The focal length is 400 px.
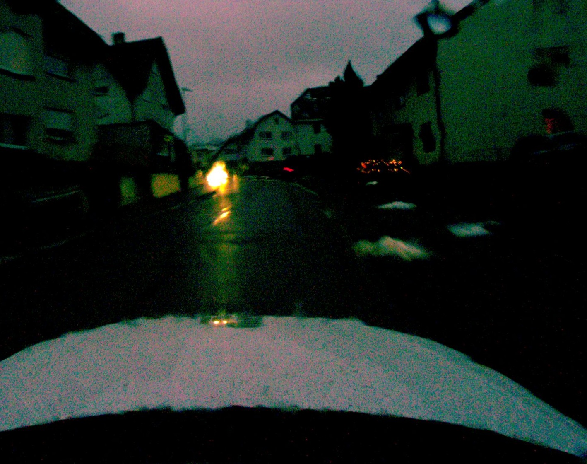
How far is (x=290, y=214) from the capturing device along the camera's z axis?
41.3ft

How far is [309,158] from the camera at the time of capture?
42247mm

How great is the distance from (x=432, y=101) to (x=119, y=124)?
16945 millimetres

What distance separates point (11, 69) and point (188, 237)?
30.6 ft

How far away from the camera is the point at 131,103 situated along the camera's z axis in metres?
28.0

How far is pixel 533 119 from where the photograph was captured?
62.9ft

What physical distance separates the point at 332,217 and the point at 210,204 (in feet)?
22.6

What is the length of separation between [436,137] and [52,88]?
17.6 meters

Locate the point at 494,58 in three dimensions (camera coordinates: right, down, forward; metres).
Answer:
(8.91, -7.68, 18.76)

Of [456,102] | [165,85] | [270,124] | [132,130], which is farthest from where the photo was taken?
[270,124]

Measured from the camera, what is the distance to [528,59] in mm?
18885

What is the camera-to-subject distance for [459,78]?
61.4 feet

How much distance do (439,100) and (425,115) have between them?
71.8 inches

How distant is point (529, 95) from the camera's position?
19.1 m

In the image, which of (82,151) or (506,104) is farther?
(506,104)

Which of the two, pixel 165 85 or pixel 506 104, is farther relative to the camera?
pixel 165 85

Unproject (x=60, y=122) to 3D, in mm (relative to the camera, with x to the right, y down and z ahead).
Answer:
(-10094, -4533, 15638)

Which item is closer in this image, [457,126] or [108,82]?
[457,126]

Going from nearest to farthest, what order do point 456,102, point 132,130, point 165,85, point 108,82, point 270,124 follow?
point 456,102
point 132,130
point 108,82
point 165,85
point 270,124

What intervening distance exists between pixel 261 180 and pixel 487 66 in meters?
37.2

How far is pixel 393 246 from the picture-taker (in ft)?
22.8

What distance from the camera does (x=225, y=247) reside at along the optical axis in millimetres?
7802

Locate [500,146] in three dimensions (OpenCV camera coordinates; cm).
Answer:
(899, -382, 1916)
